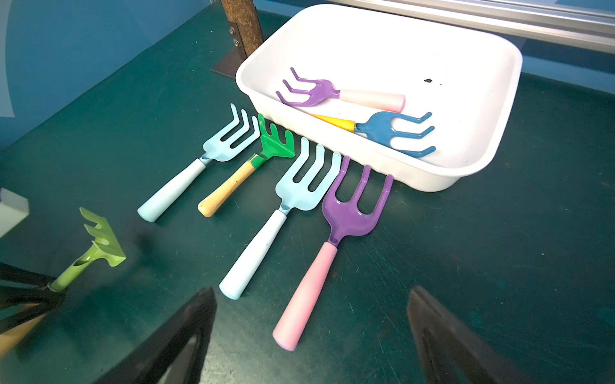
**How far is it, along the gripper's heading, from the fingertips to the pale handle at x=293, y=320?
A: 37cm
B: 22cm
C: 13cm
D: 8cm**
D

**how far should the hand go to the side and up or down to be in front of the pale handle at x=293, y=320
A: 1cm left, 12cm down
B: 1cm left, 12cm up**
A

